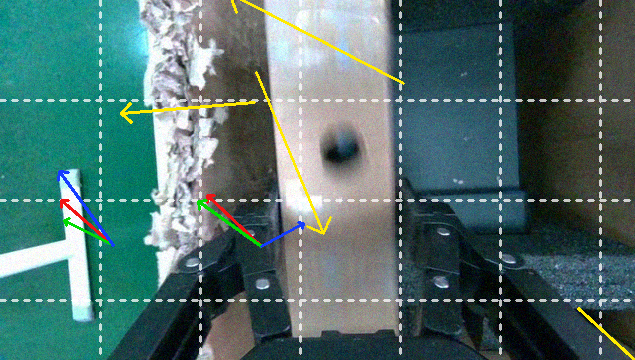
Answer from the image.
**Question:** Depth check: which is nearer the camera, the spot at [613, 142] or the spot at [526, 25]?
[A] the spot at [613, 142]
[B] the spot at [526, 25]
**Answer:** A

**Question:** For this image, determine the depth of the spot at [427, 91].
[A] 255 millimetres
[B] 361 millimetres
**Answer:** B

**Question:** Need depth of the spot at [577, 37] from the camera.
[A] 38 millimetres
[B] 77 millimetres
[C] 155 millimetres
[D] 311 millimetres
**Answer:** D

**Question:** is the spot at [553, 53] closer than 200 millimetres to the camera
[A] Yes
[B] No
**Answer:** B

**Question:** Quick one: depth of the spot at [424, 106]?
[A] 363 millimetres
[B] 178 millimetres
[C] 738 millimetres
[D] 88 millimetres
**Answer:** A

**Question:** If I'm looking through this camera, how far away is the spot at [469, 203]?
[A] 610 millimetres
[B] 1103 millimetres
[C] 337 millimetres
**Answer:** C

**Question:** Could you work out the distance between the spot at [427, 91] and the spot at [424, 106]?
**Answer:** 17 millimetres.

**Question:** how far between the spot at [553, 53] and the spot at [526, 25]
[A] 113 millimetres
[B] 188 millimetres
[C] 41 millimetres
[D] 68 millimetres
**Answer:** C

